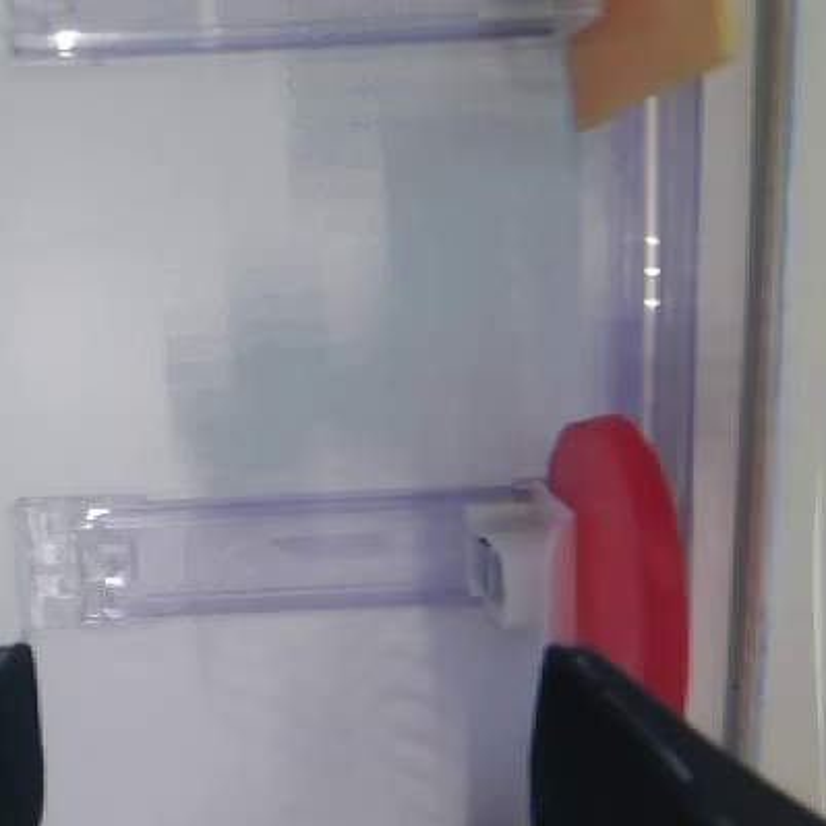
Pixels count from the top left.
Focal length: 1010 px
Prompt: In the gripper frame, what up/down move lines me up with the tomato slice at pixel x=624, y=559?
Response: It's 3.0 centimeters down in the gripper's frame.

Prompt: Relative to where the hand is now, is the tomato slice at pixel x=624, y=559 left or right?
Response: Looks like right.

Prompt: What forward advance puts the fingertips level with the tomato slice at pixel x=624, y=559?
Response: Roughly 9.0 centimeters ahead of the tips.

